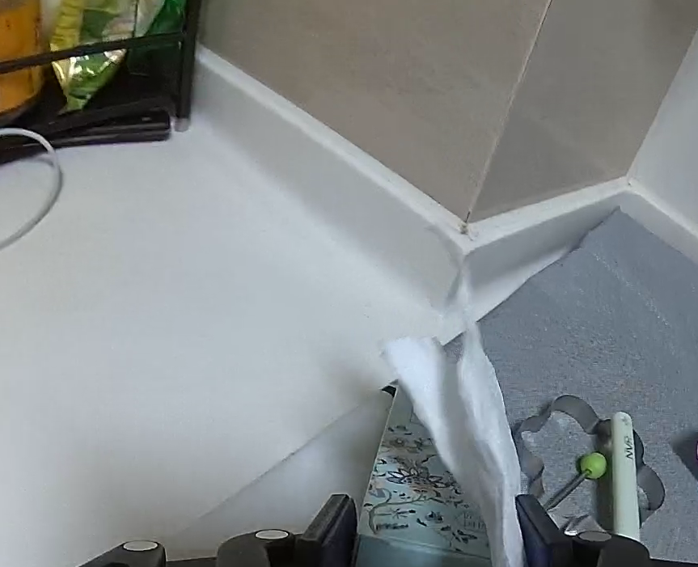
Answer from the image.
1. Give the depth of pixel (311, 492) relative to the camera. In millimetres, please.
Seen from the camera, pixel (311, 492) lies at a depth of 261 millimetres.
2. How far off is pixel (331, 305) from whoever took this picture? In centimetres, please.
Measured from the camera, pixel (331, 305) is 37.6 centimetres away.
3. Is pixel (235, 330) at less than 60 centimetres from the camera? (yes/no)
Yes
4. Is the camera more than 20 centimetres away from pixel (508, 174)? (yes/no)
Yes
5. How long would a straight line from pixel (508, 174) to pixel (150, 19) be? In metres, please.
Pixel (508, 174) and pixel (150, 19) sit about 0.310 metres from each other.
